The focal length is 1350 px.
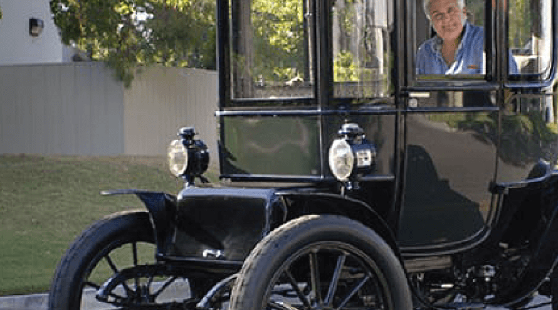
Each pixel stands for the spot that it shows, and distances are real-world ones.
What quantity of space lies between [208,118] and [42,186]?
13811 millimetres

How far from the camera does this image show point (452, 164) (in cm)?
702

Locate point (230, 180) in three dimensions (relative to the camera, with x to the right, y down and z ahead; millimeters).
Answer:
(-261, 136, 7236)

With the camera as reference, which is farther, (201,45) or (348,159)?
(201,45)

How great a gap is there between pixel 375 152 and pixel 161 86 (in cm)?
2642

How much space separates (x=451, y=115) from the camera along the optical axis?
22.9ft

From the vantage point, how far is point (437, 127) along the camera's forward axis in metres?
6.93

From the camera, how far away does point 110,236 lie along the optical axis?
688 cm

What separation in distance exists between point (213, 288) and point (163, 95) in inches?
1050

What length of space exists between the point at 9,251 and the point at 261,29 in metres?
8.74

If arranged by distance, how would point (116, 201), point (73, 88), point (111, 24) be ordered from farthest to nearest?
point (73, 88) > point (111, 24) > point (116, 201)

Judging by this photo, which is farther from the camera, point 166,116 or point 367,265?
point 166,116

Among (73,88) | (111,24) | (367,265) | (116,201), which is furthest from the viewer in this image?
(73,88)

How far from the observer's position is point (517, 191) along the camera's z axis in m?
7.40

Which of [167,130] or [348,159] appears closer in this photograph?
[348,159]

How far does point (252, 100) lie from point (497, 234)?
5.00 feet

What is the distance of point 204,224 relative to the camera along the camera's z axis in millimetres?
6741

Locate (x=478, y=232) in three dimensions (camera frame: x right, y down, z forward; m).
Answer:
(1.06, 0.41, 7.15)

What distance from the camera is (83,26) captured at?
2511 cm

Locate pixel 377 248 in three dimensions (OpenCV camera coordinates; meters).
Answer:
(0.46, 0.44, 6.25)

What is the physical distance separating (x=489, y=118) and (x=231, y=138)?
1.38 metres

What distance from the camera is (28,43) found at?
3750cm

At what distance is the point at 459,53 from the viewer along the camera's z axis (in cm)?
720
